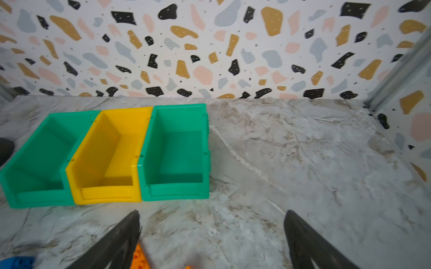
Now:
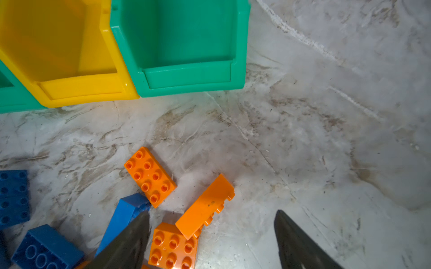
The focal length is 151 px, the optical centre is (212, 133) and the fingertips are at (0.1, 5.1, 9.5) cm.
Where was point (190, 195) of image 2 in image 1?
out of view
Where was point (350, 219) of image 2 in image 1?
out of view
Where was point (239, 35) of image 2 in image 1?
[204, 171]
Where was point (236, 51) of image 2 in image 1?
[203, 178]
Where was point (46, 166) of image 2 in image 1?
[52, 254]
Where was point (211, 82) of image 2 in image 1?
[188, 194]
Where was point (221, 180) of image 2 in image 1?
out of view
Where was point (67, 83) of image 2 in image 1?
[98, 190]
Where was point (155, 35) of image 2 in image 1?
[159, 158]
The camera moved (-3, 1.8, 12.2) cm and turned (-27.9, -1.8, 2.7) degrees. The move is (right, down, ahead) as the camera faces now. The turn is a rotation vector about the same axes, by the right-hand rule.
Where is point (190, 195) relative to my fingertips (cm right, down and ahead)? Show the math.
In image 1: out of view, so can't triangulate
Estimated depth ≈ 18.1 cm
Right of the camera ≈ -2.6 cm
Down from the camera ≈ 6.9 cm
From the fingertips = (right, down, depth) - fingertips = (-2.6, 6.9, 18.1) - (0.1, 5.1, 9.5) = (-2.7, 1.8, 8.6) cm
Would the fingertips close on that exact spot? no
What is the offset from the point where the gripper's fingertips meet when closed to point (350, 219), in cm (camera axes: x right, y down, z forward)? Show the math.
In image 1: out of view, so can't triangulate
Estimated depth ≈ 15.9 cm
Right of the camera ≈ 14.6 cm
Down from the camera ≈ 8.5 cm
From the fingertips = (right, down, depth) - fingertips = (14.6, 8.5, 15.9) - (0.1, 5.1, 9.5) = (14.5, 3.4, 6.4) cm
Would the fingertips close on that exact spot? no
